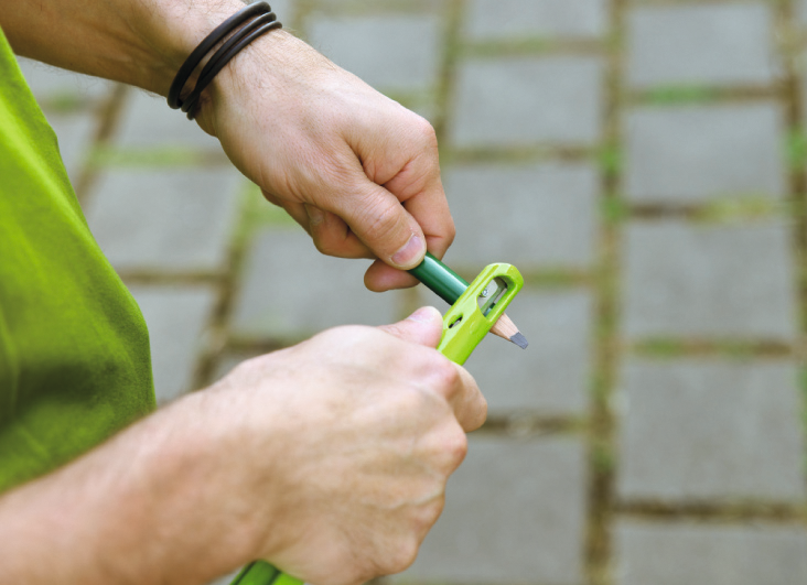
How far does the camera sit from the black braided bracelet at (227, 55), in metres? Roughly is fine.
Estimated at 0.61 m.
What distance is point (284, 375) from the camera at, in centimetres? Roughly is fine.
Depth: 50 cm.
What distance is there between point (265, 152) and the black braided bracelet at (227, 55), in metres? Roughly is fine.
The distance is about 0.05 m.
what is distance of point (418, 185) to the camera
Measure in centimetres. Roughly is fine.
The depth is 63 cm.
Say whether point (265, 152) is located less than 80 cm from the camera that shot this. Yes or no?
Yes.
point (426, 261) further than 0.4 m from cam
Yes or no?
Yes.
